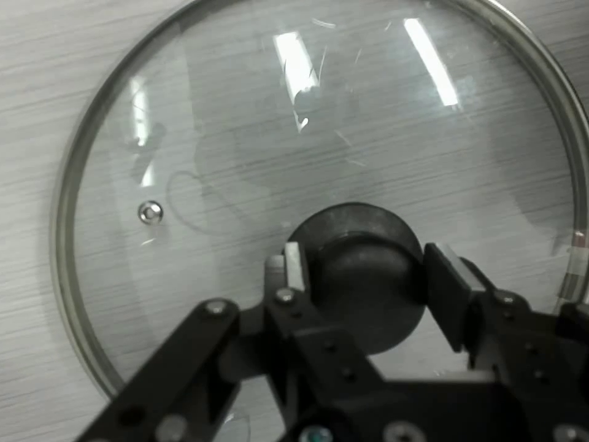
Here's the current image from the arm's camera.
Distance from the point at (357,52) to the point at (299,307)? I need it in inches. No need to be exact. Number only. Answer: 5
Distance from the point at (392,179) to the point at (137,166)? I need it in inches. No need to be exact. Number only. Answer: 5
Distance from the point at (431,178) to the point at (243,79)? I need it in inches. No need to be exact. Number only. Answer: 4
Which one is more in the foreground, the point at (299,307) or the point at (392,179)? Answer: point at (299,307)
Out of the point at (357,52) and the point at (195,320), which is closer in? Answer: point at (195,320)
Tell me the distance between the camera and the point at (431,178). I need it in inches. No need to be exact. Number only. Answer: 9
